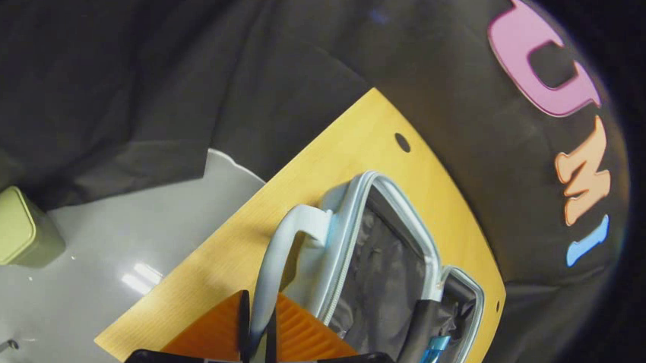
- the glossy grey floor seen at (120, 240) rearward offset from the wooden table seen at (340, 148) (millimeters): 270
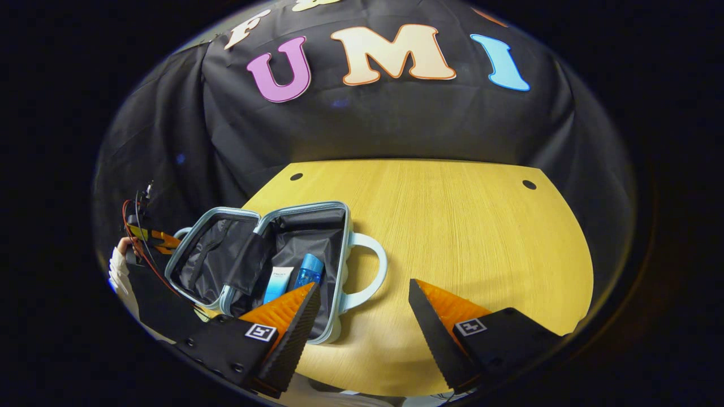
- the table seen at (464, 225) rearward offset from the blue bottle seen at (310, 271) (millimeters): 50
